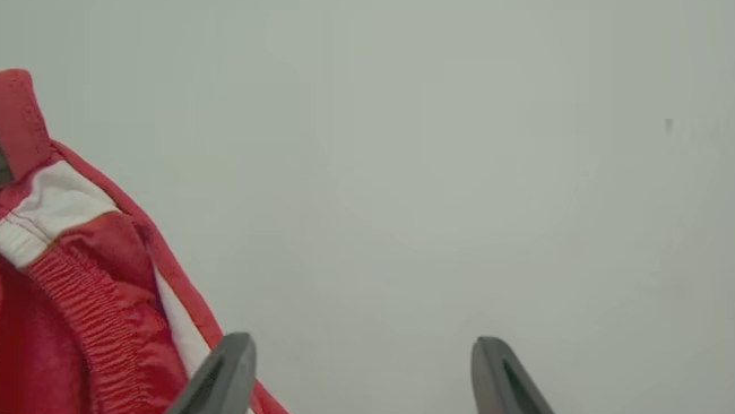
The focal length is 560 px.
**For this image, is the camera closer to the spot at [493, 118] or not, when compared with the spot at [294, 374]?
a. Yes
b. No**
a.

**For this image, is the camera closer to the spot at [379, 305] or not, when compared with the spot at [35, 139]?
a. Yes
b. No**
b.

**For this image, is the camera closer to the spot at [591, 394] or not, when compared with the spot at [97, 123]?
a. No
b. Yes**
b.

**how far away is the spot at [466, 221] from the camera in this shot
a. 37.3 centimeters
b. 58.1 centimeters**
b.

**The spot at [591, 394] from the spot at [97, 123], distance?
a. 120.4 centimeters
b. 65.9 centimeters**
b.

